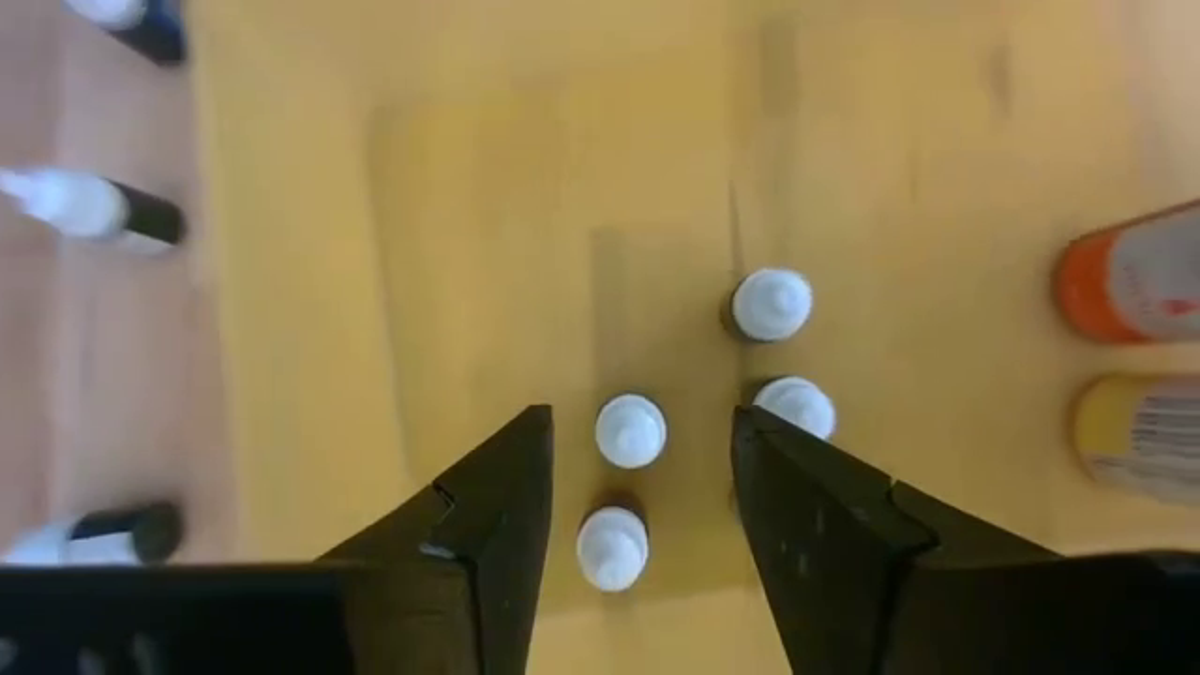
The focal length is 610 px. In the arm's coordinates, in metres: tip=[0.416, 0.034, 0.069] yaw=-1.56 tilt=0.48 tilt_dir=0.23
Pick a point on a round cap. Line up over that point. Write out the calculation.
Round cap: at (630, 422)
Where the gripper would land: (657, 427)
Gap right in the picture ≈ -0.006 m
Gap up in the picture ≈ 0.001 m
Picture right, in the arm's axes = (cos(yaw), sin(yaw)) = (cos(-1.56), sin(-1.56)) = (0.011, -1.000)
Picture up, in the arm's axes = (-sin(yaw), cos(yaw)) = (1.000, 0.011)
Move = gap right × picture right + gap up × picture up = -0.006 × (0.011, -1.000) + 0.001 × (1.000, 0.011) = (0.001, 0.006) m
Goal = tip + move = (0.416, 0.034) + (0.001, 0.006) = (0.417, 0.040) m
Length of the move = √(0.001² + 0.006²) = 0.006 m
Lined up already (within 0.02 m)? 0.006 < 0.02, so yes
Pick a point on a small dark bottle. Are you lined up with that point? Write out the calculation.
Small dark bottle: at (156, 34)
Where the gripper would land: (657, 427)
Gap right in the picture ≈ -0.157 m
Gap up in the picture ≈ 0.120 m
Picture right, in the arm's axes = (cos(yaw), sin(yaw)) = (cos(-1.56), sin(-1.56)) = (0.011, -1.000)
Picture up, in the arm's axes = (-sin(yaw), cos(yaw)) = (1.000, 0.011)
Move = gap right × picture right + gap up × picture up = -0.157 × (0.011, -1.000) + 0.120 × (1.000, 0.011) = (0.118, 0.158) m
Goal = tip + move = (0.416, 0.034) + (0.118, 0.158) = (0.534, 0.192) m
Length of the move = √(0.118² + 0.158²) = 0.197 m
Lined up (within 0.02 m)? 0.197 ≥ 0.02, so no
